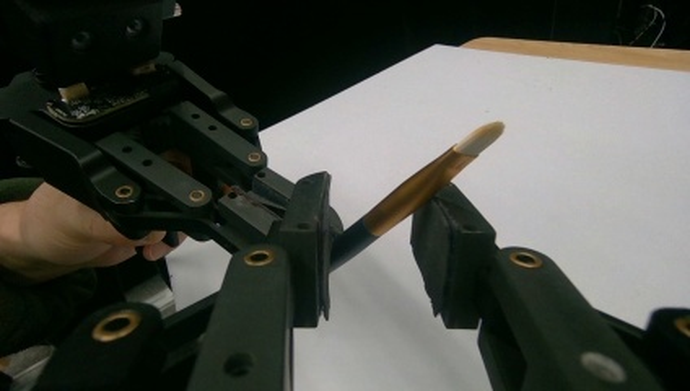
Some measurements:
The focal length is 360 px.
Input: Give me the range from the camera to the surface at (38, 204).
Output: 16.0 cm.
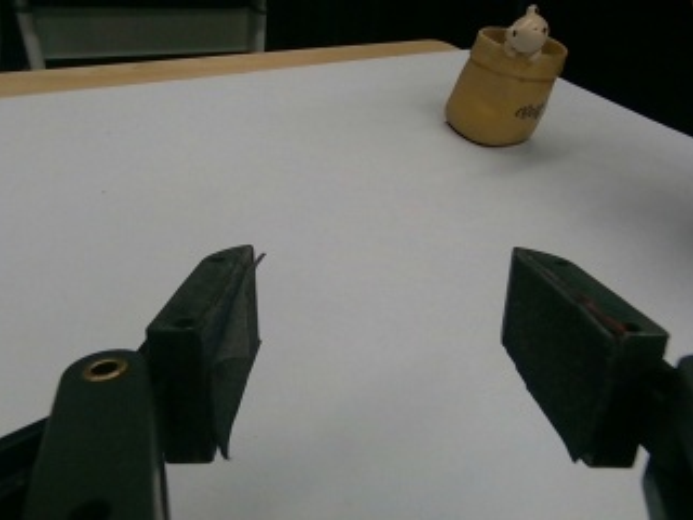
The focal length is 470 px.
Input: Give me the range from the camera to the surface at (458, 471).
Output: 18.2 cm.
